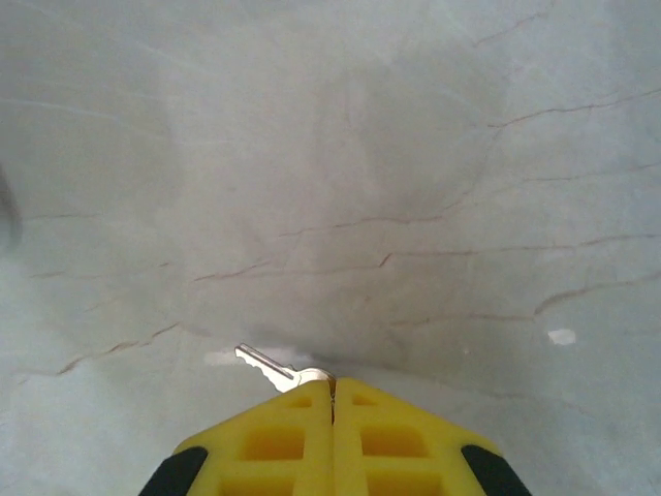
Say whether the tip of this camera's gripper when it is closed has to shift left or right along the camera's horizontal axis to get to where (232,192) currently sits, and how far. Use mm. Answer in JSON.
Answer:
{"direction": "left", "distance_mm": 23}

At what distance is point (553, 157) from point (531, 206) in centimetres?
1.0

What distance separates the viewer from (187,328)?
0.11 m

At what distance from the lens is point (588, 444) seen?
0.10m

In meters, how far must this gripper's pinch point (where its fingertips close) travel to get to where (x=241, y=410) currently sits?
0.04

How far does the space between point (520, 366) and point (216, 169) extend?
3.32 inches

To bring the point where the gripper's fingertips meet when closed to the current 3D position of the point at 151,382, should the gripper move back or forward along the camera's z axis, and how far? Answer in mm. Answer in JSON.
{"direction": "forward", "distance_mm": 29}

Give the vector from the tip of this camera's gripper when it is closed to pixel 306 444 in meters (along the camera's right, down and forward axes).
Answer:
(-0.005, -0.003, -0.027)

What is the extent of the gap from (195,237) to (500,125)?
0.242 ft

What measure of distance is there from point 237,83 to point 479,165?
54mm

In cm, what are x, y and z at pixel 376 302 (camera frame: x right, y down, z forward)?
(1.2, 1.3, 9.7)

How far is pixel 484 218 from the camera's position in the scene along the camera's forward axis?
8.5 centimetres

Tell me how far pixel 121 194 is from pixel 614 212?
112mm

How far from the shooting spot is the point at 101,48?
9.2cm

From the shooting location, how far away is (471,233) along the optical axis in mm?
87

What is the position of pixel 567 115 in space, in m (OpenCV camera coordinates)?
(0.046, -0.025, 0.076)

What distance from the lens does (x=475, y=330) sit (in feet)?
0.31

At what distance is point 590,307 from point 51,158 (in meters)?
0.13

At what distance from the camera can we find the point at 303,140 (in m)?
0.09

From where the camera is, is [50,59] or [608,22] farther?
[50,59]

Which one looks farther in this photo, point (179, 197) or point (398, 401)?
point (179, 197)

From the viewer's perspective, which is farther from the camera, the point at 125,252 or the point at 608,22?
the point at 125,252

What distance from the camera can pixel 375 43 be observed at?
0.08 m

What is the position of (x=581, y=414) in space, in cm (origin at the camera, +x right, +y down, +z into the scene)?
(6.0, 3.9, 9.4)

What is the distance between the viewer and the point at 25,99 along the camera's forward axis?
10.1 centimetres
